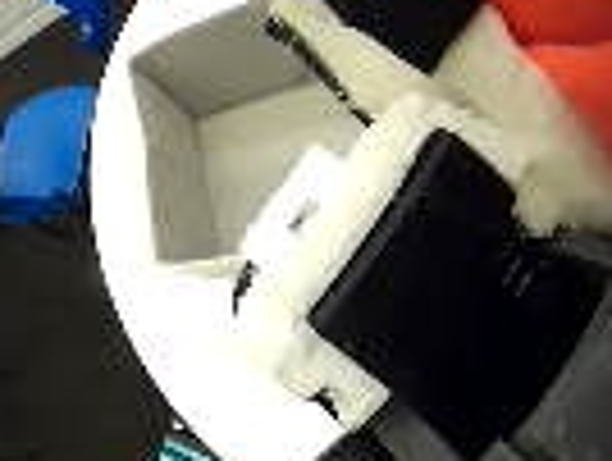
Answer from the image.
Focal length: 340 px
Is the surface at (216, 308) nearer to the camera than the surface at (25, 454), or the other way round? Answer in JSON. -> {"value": "surface at (216, 308)"}
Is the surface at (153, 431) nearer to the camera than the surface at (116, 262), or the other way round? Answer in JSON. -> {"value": "surface at (116, 262)"}
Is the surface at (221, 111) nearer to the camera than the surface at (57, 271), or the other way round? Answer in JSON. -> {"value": "surface at (221, 111)"}
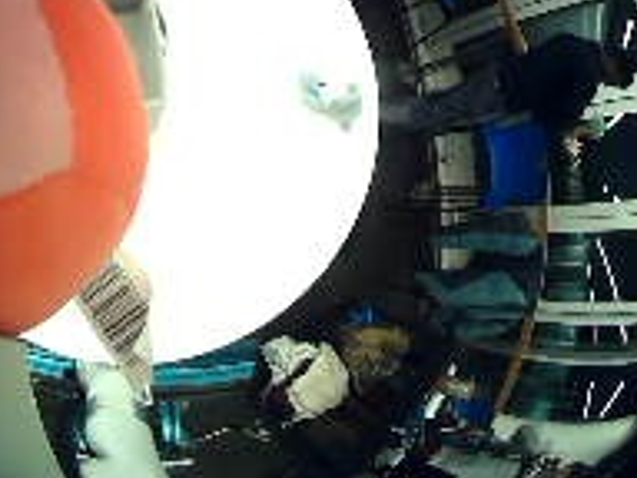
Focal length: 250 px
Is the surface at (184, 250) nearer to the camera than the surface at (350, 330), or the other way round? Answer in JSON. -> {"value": "surface at (184, 250)"}
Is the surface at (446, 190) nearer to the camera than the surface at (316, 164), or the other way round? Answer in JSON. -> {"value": "surface at (316, 164)"}
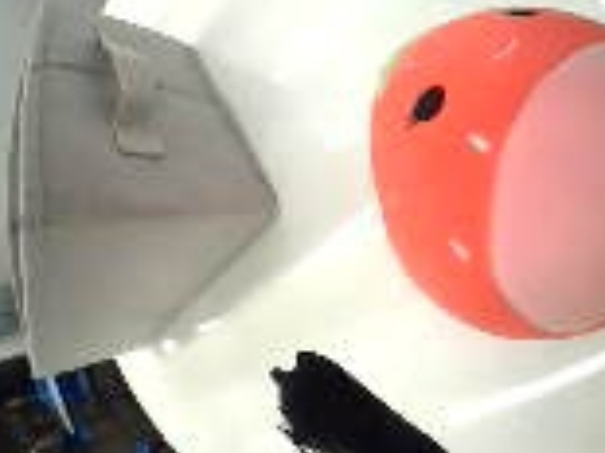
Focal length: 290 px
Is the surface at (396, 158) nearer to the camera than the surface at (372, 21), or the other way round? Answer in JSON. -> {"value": "surface at (396, 158)"}
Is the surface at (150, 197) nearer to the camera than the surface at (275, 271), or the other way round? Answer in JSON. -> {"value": "surface at (150, 197)"}
